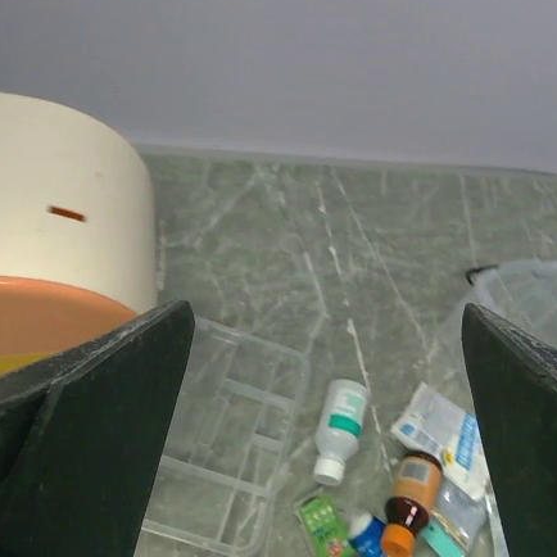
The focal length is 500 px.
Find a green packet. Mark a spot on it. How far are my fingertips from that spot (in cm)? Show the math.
Where the fingertips would meet: at (349, 315), depth ≈ 14.9 cm
Green packet: at (327, 537), depth ≈ 46.0 cm
Ahead = object depth − fingertip depth = 46.0 − 14.9 = 31.1 cm
Right of the fingertips ≈ -1.7 cm
Down from the fingertips ≈ 24.4 cm
Total distance = √(ahead² + right² + down²) = √(31.1² + (-1.7)² + 24.4²) = 39.6 cm
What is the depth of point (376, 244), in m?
0.72
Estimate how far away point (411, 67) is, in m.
0.71
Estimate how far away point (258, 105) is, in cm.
70.6
